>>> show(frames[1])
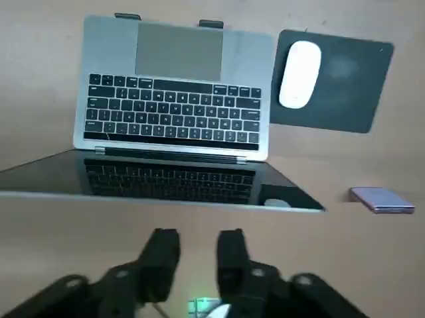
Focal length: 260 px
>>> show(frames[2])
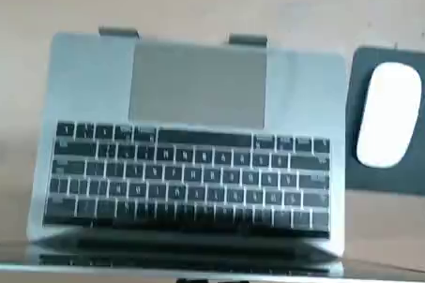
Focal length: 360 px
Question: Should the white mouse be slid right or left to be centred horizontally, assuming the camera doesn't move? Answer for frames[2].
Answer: Left

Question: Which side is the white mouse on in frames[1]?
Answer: Right

